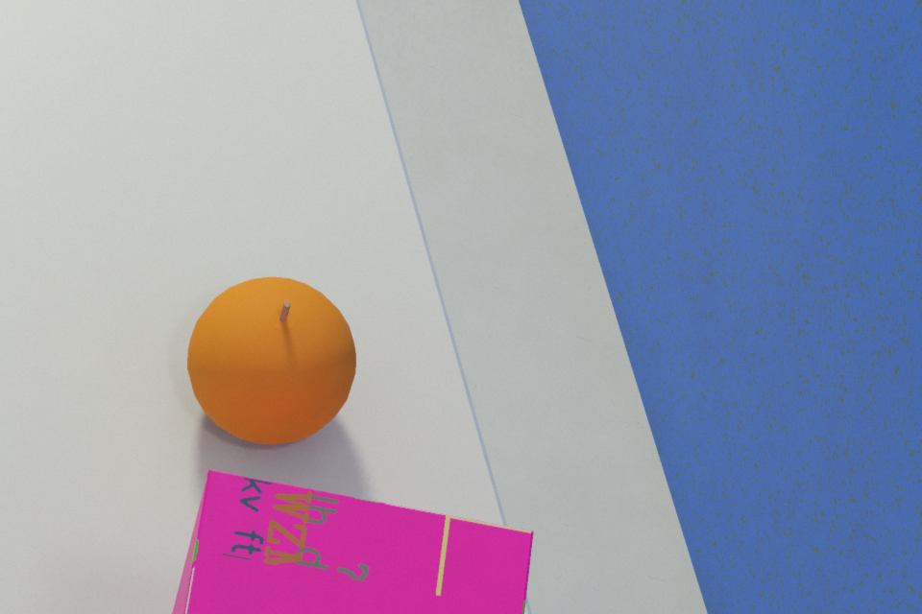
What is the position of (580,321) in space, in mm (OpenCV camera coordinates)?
(69, 9, 2140)

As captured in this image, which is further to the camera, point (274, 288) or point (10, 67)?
point (10, 67)

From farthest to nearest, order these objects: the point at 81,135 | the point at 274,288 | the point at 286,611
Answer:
the point at 81,135 → the point at 274,288 → the point at 286,611

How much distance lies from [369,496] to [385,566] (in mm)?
206

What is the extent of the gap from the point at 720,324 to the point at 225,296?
70.5 cm

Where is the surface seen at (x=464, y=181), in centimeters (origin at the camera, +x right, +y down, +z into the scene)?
(0.2, -7.3, 217.9)

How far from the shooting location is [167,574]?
1.301 m

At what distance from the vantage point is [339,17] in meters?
1.446

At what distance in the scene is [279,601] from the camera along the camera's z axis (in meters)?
1.115

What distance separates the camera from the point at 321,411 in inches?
51.47

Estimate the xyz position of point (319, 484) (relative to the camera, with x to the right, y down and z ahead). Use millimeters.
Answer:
(-51, 64, 1332)

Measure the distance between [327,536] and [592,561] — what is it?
0.936 metres

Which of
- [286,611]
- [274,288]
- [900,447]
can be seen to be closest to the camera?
[286,611]

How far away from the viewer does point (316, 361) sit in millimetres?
1299

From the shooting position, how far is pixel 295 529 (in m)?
1.129

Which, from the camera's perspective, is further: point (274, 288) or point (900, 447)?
point (900, 447)

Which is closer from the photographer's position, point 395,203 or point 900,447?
point 395,203

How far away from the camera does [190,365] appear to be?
1.314 metres

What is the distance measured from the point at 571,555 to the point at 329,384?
76.7 cm

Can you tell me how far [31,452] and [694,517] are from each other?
791 millimetres

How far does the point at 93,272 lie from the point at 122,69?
0.093 metres

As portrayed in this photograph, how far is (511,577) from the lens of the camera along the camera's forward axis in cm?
113.4

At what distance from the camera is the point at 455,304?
2.131 meters
